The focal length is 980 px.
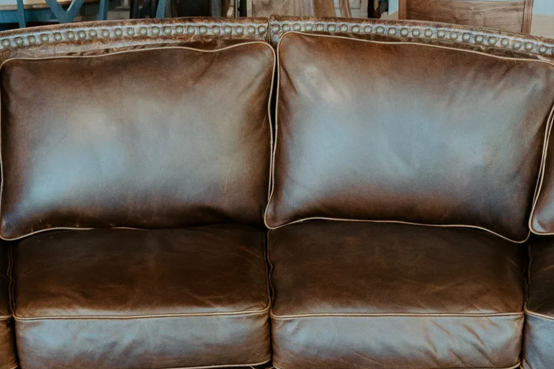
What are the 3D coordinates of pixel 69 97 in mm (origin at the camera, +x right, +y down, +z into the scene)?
(-537, -221, 2554)

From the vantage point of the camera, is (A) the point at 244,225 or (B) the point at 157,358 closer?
(B) the point at 157,358

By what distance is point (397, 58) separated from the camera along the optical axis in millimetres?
2590

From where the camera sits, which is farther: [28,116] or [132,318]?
[28,116]

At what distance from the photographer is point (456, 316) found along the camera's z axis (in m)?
2.16

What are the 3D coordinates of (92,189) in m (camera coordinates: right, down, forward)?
(-0.48, 0.01, 2.55)

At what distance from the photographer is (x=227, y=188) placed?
8.51 ft

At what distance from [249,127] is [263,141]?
56 mm

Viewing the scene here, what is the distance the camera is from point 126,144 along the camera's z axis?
100 inches

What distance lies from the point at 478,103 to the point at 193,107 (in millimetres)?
733

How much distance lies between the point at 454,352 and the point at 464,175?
0.56 metres

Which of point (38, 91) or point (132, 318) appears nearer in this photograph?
point (132, 318)

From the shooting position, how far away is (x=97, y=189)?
2.55 m

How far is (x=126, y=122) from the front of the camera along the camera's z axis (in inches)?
100

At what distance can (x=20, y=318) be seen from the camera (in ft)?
7.04

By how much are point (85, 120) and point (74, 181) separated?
160mm

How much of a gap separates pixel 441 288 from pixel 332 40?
2.52 ft

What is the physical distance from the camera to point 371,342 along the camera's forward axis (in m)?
2.16

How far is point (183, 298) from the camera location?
2.17 metres

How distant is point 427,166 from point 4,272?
1.11m

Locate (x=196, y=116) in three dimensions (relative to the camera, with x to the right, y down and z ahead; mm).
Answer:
(-210, -175, 2572)
